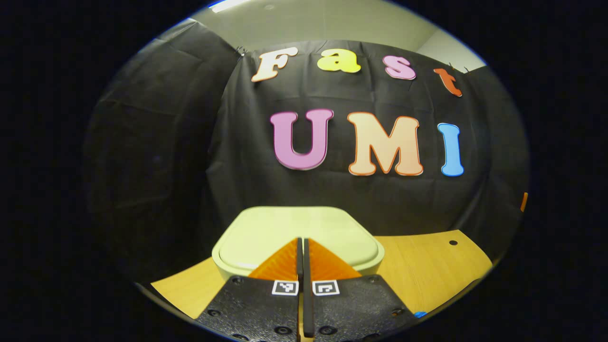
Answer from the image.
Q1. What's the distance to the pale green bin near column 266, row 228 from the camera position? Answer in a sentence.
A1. The range from the camera to the pale green bin near column 266, row 228 is 184 mm.

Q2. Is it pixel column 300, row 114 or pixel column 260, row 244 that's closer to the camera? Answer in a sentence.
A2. Comparing how far pixel column 300, row 114 and pixel column 260, row 244 are from the camera, the nearer is pixel column 260, row 244.

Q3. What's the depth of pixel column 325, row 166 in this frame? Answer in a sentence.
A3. The distance from the camera to pixel column 325, row 166 is 628 mm.

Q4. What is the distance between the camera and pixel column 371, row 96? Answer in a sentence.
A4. Pixel column 371, row 96 lies at roughly 548 mm from the camera.

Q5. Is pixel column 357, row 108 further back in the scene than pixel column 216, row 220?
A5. No.

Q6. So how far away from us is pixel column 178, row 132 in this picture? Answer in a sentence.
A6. Seen from the camera, pixel column 178, row 132 lies at a depth of 467 mm.

